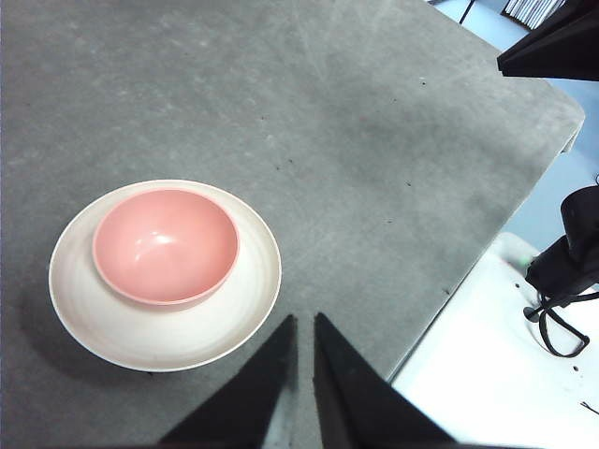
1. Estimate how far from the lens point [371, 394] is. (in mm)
About 80 millimeters.
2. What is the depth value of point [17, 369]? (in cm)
About 33.3 centimeters.
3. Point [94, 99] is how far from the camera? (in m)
About 0.522 meters.
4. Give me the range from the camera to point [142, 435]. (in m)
About 0.329 meters.
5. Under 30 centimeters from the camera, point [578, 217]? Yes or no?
No.
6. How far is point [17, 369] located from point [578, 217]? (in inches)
About 21.1 inches.
